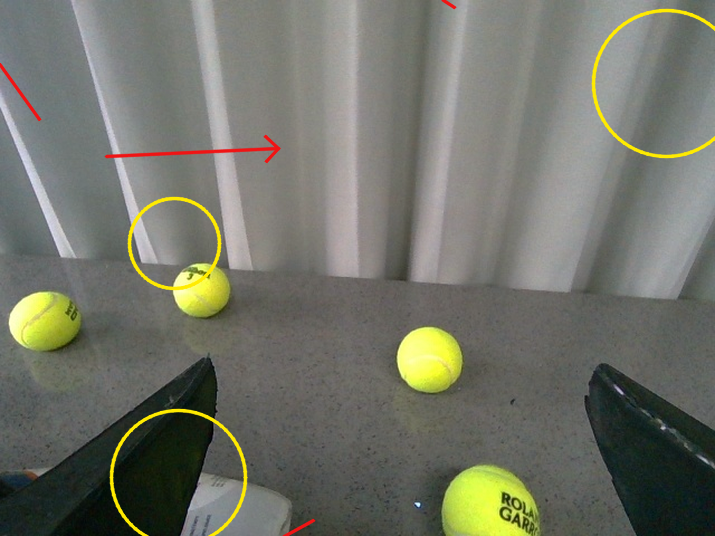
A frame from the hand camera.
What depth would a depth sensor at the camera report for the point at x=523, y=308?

24.2 inches

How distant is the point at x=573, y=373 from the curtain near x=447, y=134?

12.6 inches

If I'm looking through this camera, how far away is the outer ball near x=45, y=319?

19.3 inches

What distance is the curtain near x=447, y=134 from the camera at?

21.7 inches

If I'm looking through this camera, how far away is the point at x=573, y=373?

19.8 inches

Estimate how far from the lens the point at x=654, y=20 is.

19.0 inches

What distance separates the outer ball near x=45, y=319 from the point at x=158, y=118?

11.3 inches

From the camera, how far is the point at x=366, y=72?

20.6 inches

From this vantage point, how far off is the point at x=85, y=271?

26.7 inches

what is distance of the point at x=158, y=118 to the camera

23.2 inches

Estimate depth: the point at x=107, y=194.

26.1 inches

